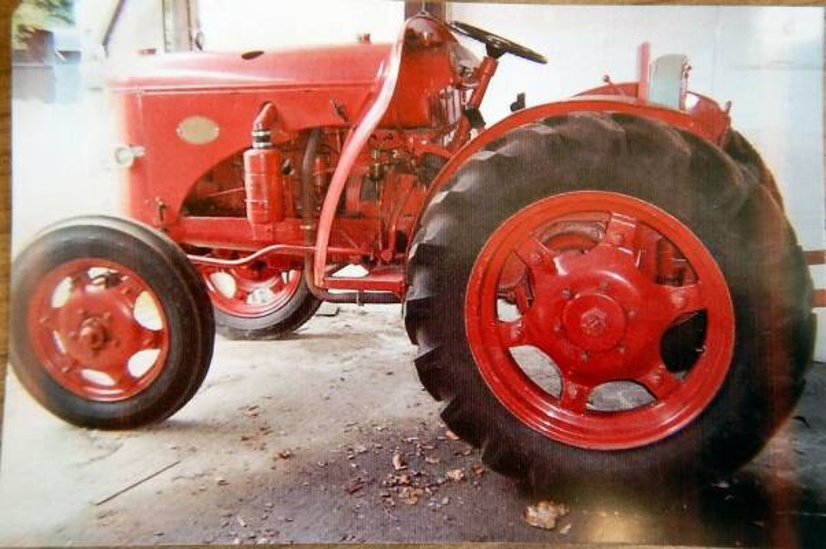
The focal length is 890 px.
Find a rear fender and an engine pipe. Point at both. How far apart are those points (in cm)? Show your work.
Rear fender: at (582, 106), depth ≈ 269.9 cm
Engine pipe: at (309, 232), depth ≈ 343.5 cm
Offset in the image plane ≈ 97.9 cm
Depth offset = 343.5 - 269.9 = 73.6 cm
Total distance = √(offset in the image plane² + depth offset²) = √(97.9² + 73.6²) = 122.5 cm
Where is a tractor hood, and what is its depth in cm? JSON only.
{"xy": [254, 69], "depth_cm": 334.8}
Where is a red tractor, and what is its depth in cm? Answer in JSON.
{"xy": [439, 239], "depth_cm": 267.0}
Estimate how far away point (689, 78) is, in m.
2.720
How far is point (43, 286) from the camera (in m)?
2.938
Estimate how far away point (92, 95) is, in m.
2.772
